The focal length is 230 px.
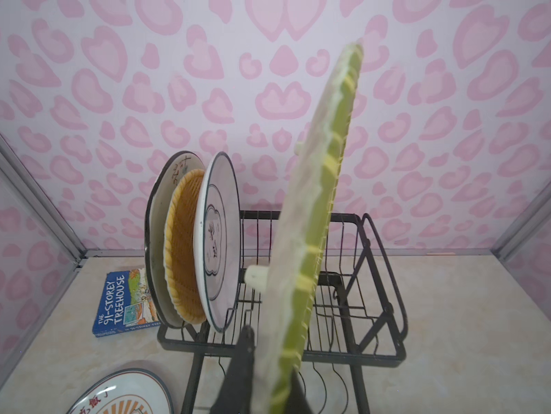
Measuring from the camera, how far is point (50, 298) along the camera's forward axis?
575 millimetres

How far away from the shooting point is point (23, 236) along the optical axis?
1.676 feet

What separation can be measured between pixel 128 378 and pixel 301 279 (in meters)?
0.524

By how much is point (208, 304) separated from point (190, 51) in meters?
0.381

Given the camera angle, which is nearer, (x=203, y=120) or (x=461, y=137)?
(x=203, y=120)

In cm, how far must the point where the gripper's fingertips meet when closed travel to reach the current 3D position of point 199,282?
11.7

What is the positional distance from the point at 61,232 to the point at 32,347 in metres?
0.260

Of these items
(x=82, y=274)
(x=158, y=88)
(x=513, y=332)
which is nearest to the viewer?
(x=158, y=88)

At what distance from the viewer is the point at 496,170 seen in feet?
1.759

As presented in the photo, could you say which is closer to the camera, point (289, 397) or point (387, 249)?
point (289, 397)

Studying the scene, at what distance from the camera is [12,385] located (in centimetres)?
40.4

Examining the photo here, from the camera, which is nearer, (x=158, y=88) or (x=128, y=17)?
(x=128, y=17)

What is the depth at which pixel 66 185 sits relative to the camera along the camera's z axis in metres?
0.521

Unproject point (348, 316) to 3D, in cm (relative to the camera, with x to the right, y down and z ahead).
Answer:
(13.9, 19.8, 45.8)

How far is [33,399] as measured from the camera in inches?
15.45

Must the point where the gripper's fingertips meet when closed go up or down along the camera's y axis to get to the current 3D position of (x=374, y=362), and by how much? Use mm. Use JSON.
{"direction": "down", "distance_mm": 98}

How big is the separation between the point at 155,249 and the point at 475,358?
60.9cm

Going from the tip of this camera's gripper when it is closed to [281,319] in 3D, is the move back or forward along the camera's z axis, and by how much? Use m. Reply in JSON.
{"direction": "back", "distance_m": 0.023}

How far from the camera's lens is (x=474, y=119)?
46.8cm

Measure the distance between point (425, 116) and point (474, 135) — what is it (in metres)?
0.116

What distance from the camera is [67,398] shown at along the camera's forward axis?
1.301 feet

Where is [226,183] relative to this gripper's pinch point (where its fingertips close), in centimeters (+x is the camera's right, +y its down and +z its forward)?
(-6.2, -8.2, 22.5)

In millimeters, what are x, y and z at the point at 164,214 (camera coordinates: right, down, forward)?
(-110, 6, 219)

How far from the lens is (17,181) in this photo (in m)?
0.475

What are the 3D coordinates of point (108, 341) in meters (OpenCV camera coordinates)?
(-0.357, 0.268, 0.468)

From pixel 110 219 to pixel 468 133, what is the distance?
845 millimetres

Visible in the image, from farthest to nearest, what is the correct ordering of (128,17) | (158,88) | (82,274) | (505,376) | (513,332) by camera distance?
1. (82,274)
2. (513,332)
3. (505,376)
4. (158,88)
5. (128,17)
